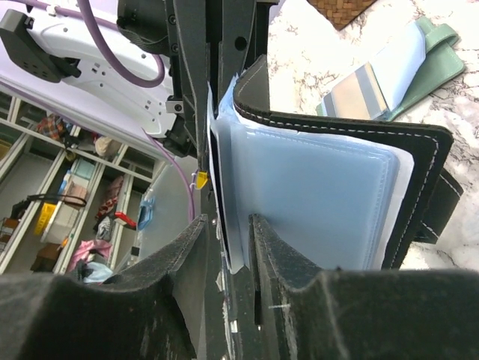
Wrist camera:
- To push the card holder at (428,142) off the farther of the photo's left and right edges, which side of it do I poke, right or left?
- right
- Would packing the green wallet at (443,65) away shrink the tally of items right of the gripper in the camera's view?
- yes
